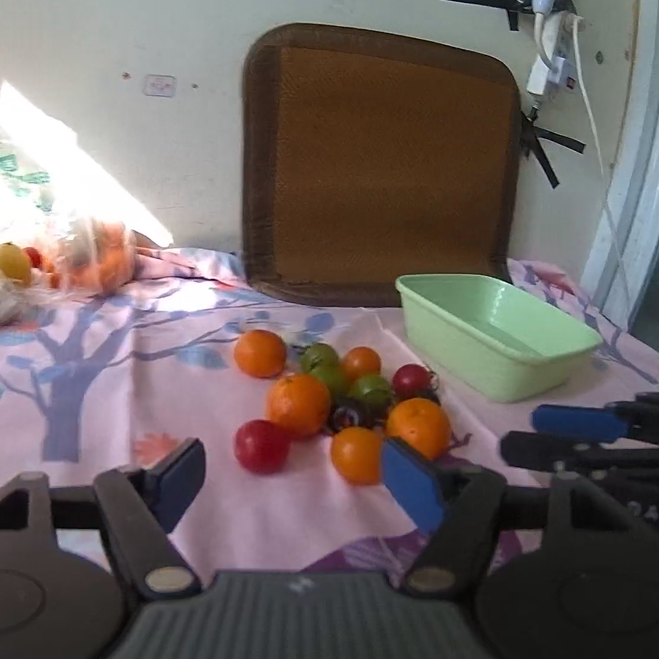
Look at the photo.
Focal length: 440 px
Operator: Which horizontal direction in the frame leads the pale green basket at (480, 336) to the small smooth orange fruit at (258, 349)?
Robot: left
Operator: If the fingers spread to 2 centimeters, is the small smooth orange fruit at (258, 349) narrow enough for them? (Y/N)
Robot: N
